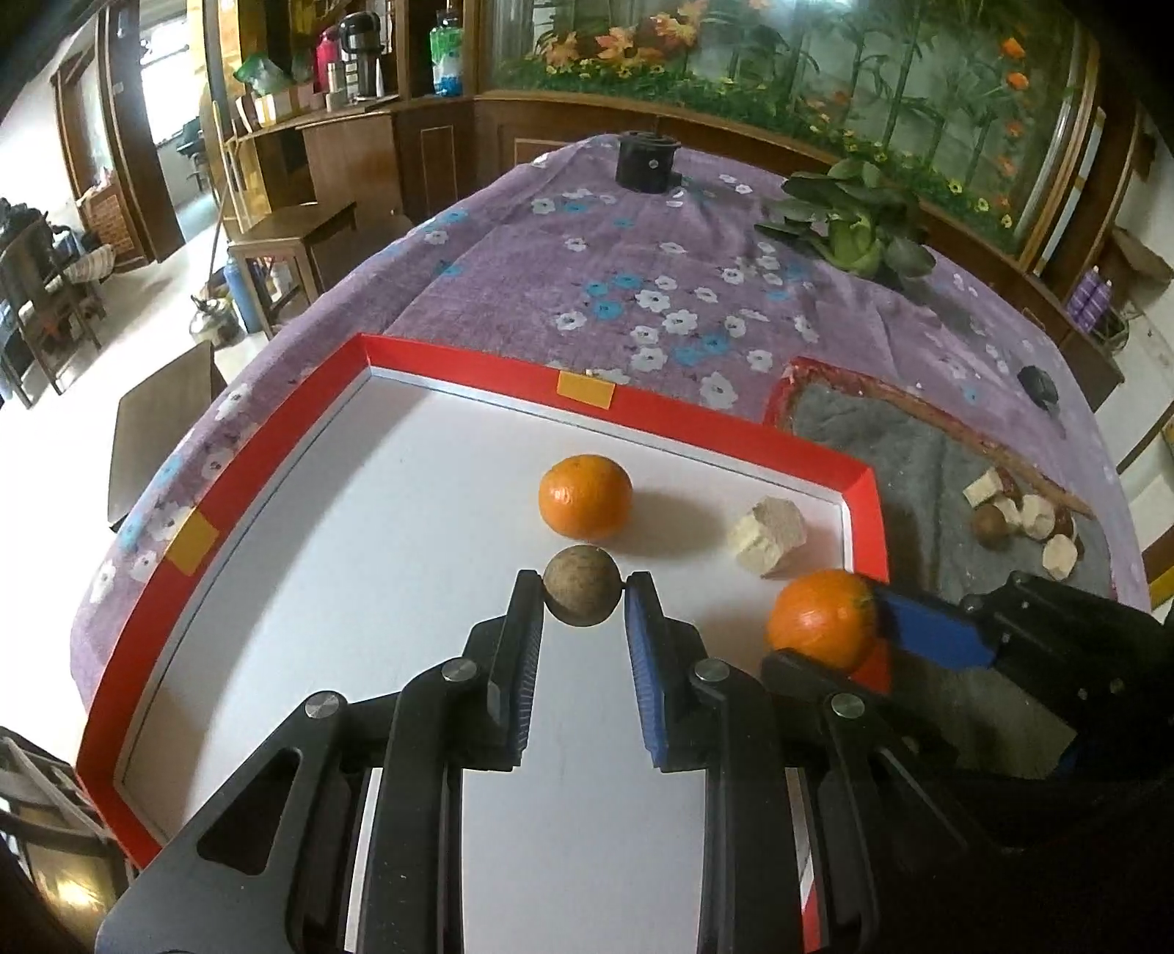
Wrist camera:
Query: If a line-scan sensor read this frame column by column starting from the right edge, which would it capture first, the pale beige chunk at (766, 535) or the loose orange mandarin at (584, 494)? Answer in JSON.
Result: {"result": "the pale beige chunk"}
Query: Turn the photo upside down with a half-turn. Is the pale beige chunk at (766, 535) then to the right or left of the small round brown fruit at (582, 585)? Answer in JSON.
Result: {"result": "left"}
